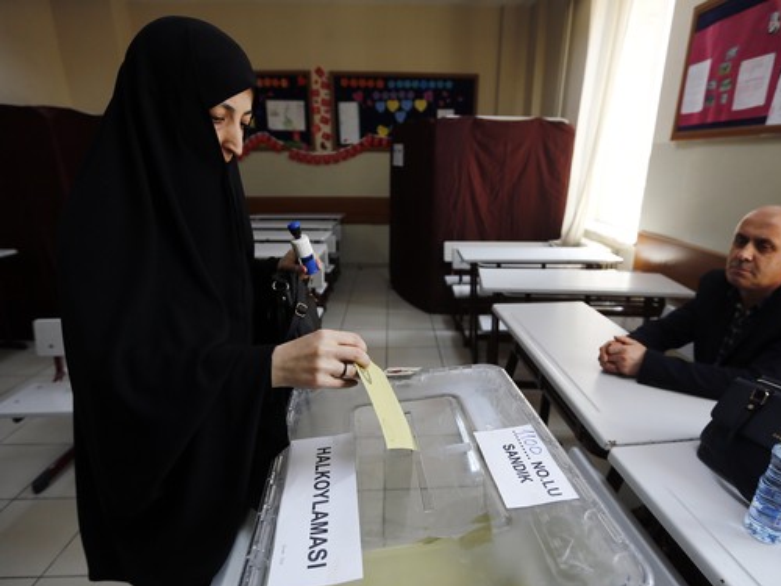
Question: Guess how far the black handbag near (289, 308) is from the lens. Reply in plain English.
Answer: 112 cm.

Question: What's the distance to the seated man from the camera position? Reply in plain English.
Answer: It's roughly 150 cm from the lens.

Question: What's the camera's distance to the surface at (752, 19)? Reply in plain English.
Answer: Close to 198 cm.

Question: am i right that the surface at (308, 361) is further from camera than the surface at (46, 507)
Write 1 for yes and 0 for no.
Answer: 0

